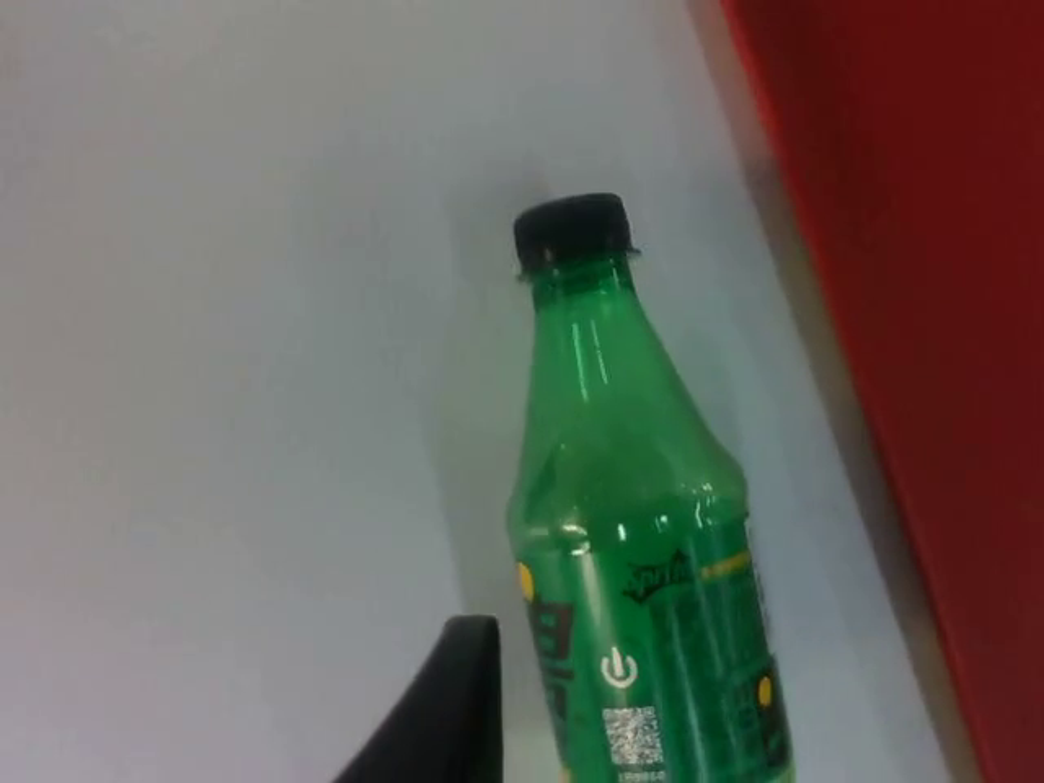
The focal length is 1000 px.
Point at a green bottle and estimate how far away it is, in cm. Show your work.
Pixel: (628, 504)
Edges: (510, 520), (743, 478)
Span in pixels = √((743 - 510)² + (520 - 478)²) = 237 px
Real span ≈ 5.7 cm
Depth = focal length × real span / span in pixels = 1000 × 5.7 / 237 = 24.1 cm
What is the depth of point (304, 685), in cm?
25.6
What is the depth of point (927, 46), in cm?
31.0
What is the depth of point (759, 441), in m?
0.29
